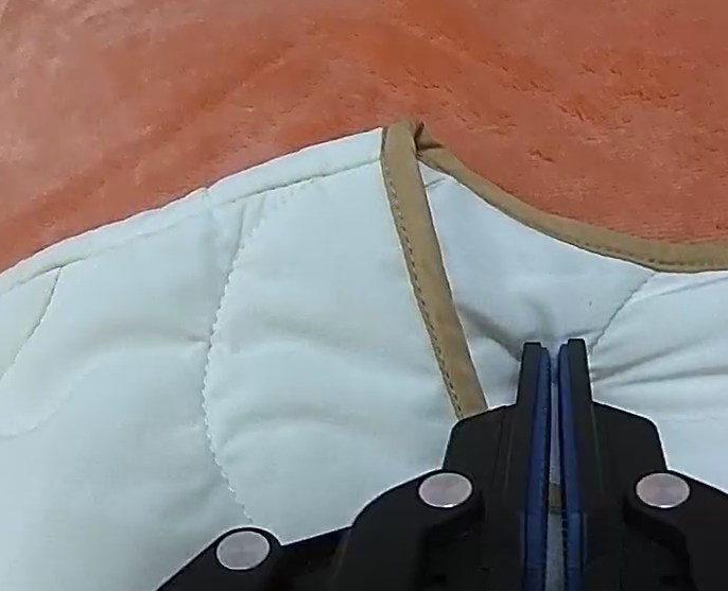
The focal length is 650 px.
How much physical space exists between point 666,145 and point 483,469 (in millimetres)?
87

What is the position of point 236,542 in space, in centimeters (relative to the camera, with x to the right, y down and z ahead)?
(-1.8, 3.1, 7.8)

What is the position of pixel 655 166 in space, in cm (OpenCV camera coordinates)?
(6.2, -2.7, 12.7)

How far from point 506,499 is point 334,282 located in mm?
52

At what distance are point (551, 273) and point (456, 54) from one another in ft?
0.218

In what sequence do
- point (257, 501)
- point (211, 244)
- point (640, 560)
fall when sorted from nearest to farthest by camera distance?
point (640, 560) < point (257, 501) < point (211, 244)

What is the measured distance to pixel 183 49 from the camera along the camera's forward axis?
0.172 metres

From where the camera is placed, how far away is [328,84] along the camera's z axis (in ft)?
0.508

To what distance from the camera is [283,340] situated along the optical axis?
0.117 m

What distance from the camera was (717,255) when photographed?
11.5 centimetres

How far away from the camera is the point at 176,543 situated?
0.347ft

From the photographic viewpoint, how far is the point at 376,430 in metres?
0.108

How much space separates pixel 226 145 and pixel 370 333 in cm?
6.4

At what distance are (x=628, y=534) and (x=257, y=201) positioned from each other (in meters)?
0.091

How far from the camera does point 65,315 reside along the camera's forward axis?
0.423 feet

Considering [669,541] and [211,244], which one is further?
[211,244]

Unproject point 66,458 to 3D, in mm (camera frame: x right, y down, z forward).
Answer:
(-59, 32, 114)

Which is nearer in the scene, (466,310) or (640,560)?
(640,560)

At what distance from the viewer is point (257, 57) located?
0.164 meters

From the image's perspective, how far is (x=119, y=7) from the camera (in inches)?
7.47

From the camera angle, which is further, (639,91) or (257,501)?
(639,91)

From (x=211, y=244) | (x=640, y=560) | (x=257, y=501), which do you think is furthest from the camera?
(x=211, y=244)

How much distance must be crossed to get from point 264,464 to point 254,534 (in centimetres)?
3.0
